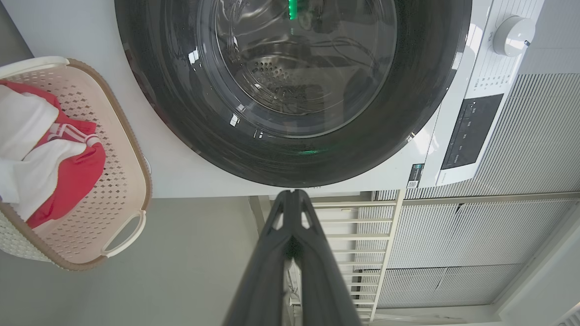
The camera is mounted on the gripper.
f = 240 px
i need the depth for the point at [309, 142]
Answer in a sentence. Measured from the camera, the point at [309, 142] is 0.44 meters away.
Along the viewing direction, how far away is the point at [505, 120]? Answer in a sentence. Looking through the camera, the point at [505, 120] is about 1.35 meters away.
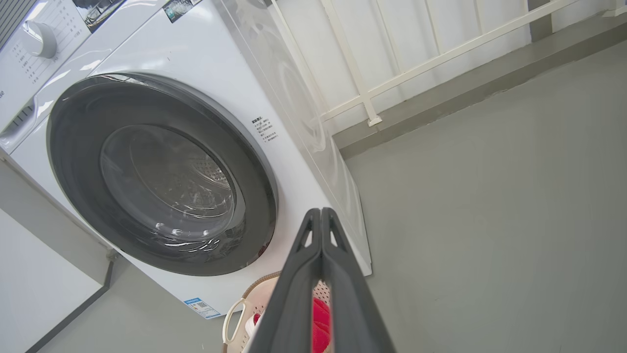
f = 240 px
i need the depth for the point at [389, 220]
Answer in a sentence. Measured from the camera, the point at [389, 220] is 0.80 meters away.
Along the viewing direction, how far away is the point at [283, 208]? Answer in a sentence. Looking through the camera, the point at [283, 208] is about 0.53 meters away.
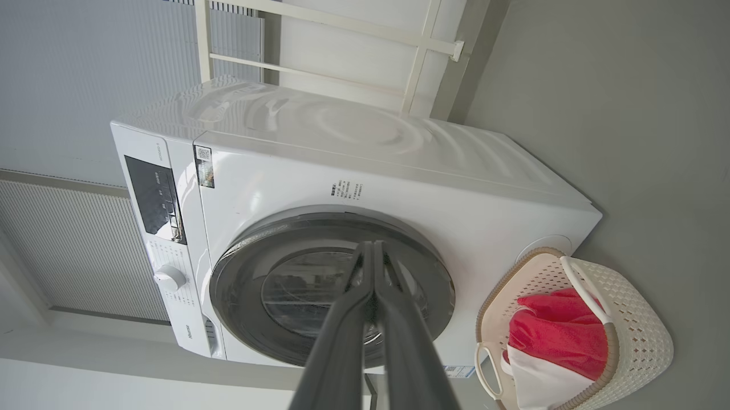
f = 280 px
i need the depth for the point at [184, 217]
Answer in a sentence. Measured from the camera, the point at [184, 217] is 0.48 meters away.
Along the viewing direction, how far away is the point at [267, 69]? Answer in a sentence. Looking through the camera, the point at [267, 69] is about 1.24 meters away.
